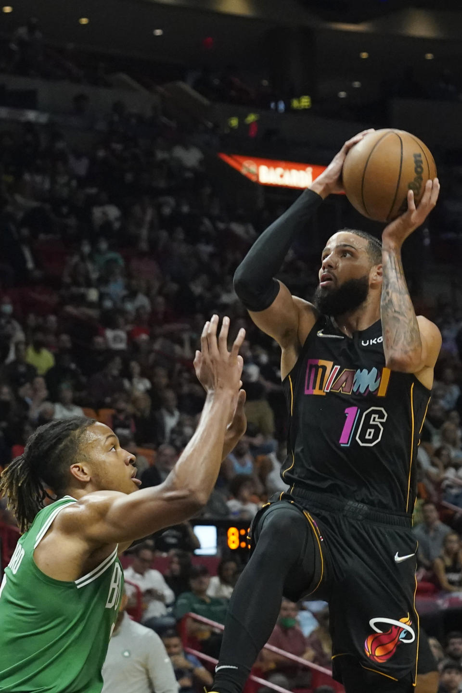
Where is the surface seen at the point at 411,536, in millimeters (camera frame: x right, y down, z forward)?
(711, 748, 8180)

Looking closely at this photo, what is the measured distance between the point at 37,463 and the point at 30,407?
13.6 metres

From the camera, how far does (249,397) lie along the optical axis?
84.8 ft

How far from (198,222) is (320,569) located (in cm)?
2597

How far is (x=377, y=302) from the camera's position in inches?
342

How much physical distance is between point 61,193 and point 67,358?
8.45 metres

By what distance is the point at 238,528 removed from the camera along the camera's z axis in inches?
595

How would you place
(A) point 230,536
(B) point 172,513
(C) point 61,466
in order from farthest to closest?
1. (A) point 230,536
2. (C) point 61,466
3. (B) point 172,513

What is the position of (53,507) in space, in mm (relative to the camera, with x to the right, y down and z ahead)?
(-588, 533, 6871)

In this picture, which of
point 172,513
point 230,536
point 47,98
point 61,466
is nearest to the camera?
point 172,513

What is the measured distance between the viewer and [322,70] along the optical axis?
45812 mm

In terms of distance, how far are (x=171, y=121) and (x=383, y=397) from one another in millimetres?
28914

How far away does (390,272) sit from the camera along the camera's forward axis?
8.05 meters

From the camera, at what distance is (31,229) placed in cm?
2939

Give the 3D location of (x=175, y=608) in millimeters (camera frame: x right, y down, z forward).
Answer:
(-434, 2045, 16234)

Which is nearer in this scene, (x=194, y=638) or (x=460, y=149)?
(x=194, y=638)

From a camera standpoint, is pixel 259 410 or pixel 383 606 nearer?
pixel 383 606

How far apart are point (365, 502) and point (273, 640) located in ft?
28.3

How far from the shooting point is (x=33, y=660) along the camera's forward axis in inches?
260

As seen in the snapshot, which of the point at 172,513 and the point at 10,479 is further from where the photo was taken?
the point at 10,479

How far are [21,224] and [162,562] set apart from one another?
12.7m

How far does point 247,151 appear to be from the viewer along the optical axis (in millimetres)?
35656

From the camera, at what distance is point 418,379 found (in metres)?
8.29
